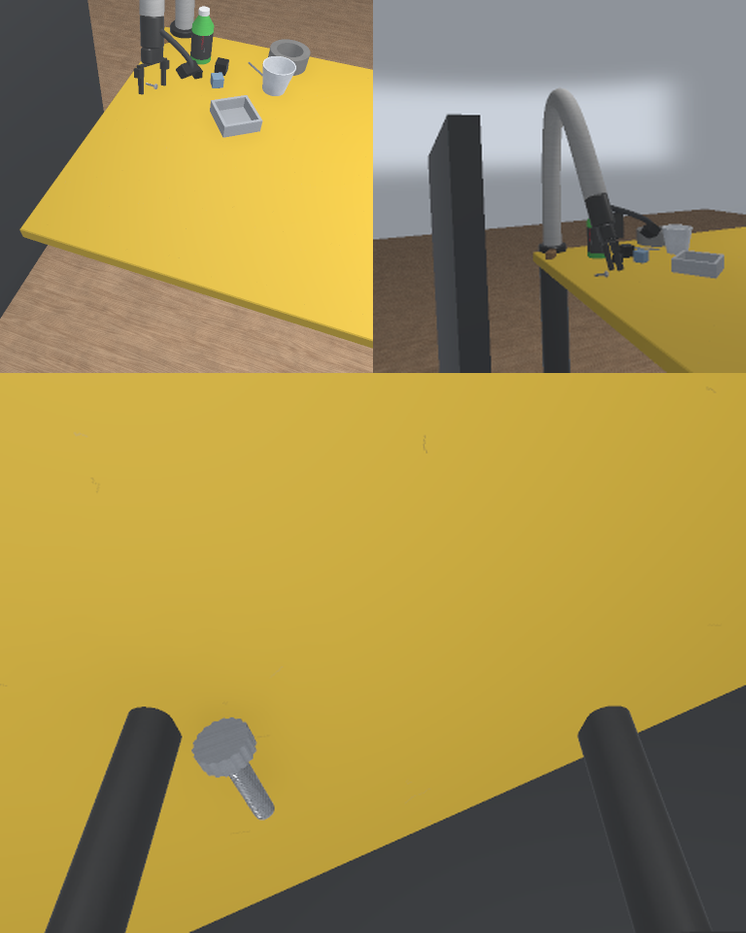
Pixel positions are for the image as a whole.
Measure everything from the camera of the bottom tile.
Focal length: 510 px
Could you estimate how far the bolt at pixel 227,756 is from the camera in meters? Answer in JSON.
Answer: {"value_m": 0.12}
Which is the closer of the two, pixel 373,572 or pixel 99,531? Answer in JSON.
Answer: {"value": "pixel 99,531"}
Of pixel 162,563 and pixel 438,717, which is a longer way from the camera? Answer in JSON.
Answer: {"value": "pixel 438,717"}
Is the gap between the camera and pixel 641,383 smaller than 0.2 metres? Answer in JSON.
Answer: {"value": true}
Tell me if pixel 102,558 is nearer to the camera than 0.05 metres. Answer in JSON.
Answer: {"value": false}
